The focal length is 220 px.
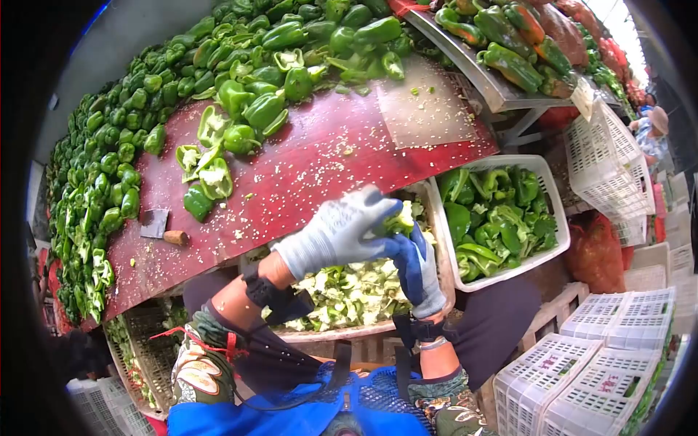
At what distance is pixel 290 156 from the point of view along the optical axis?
468 millimetres

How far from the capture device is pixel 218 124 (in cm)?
43.5

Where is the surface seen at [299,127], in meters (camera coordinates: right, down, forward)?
(-0.167, -0.236, 0.485)

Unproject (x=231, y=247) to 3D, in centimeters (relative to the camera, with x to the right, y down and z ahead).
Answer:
(-29.7, 4.8, 41.9)

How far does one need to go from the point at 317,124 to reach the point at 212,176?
0.906ft

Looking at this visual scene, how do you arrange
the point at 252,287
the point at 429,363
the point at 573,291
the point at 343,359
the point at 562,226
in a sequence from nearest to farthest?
the point at 252,287 → the point at 429,363 → the point at 343,359 → the point at 562,226 → the point at 573,291

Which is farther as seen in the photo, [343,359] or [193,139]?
[193,139]

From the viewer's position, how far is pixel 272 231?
1.412 feet

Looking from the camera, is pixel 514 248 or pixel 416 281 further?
pixel 514 248

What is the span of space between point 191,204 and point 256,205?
0.172 meters

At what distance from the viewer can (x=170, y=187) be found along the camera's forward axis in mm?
435

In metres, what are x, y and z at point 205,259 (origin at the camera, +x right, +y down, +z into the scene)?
(-0.373, 0.079, 0.407)

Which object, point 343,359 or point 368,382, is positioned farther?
point 343,359

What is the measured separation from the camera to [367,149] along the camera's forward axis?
1.578 feet

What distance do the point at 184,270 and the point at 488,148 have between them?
2.781 feet

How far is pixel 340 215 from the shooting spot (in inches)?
10.25

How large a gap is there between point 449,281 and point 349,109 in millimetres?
489

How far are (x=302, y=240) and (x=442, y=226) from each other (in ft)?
1.251

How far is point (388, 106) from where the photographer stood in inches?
20.08

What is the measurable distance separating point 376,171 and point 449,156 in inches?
7.32

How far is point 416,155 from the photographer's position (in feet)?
1.604

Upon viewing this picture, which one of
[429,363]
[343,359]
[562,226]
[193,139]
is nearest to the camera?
[429,363]

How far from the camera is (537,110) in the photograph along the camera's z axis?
0.459m
